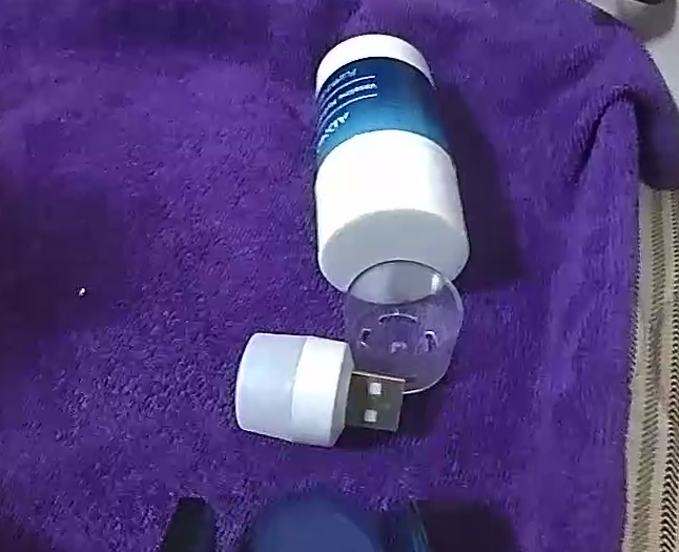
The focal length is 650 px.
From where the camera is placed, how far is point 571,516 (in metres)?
0.10

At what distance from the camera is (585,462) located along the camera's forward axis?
10.9cm

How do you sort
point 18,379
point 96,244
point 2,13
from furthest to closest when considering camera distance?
point 2,13, point 96,244, point 18,379

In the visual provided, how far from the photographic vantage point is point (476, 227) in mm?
183

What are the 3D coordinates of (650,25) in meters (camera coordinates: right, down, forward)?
(0.095, -0.079, 0.172)

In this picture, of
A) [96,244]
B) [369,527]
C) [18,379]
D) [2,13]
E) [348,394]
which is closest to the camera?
[369,527]

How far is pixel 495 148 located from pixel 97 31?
16.1 centimetres

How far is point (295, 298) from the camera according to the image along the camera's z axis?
0.17 metres

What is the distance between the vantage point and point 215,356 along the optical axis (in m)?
0.16

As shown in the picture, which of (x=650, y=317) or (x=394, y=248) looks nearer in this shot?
(x=394, y=248)

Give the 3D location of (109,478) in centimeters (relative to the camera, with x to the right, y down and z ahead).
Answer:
(-5.4, 4.7, 13.9)

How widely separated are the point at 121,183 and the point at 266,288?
0.07m

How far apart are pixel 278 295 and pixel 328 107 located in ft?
0.17

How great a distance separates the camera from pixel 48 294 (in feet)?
0.56

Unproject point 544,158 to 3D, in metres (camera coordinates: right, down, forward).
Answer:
(0.063, -0.037, 0.190)

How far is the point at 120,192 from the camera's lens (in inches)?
7.72

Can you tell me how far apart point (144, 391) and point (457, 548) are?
84 mm

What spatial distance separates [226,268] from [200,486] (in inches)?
2.45

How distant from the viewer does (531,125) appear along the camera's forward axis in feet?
0.64

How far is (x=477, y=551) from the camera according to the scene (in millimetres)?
127

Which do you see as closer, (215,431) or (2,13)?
(215,431)

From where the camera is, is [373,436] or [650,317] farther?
[650,317]

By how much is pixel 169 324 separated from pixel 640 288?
0.443 feet
